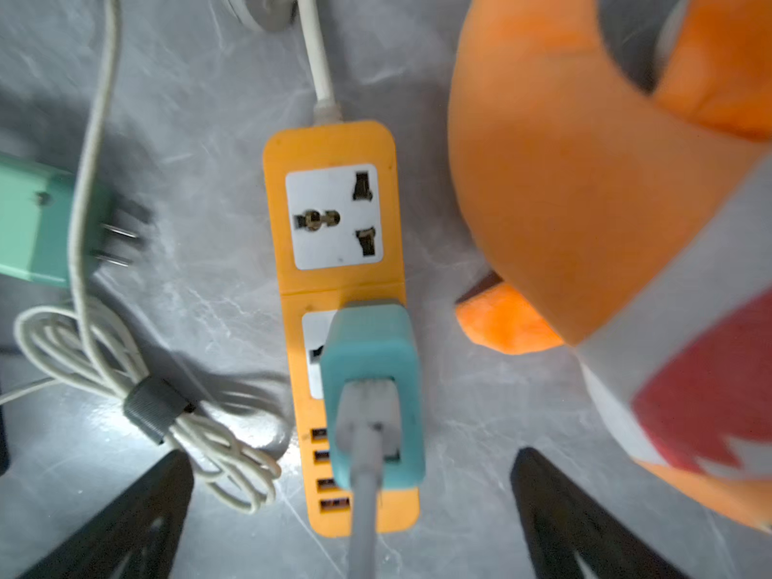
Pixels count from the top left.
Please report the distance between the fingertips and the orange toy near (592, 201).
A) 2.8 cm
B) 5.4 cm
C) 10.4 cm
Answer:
C
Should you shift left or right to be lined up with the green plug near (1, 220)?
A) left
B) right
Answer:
A
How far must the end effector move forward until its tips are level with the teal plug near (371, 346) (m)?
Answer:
0.008 m
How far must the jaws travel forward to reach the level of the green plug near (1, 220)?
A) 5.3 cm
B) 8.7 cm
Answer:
A
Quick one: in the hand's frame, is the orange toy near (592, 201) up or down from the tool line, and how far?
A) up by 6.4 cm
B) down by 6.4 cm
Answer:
A
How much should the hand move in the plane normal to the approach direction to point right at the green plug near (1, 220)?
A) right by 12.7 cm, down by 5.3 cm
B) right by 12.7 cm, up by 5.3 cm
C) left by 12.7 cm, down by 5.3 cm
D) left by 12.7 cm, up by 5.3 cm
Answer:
D
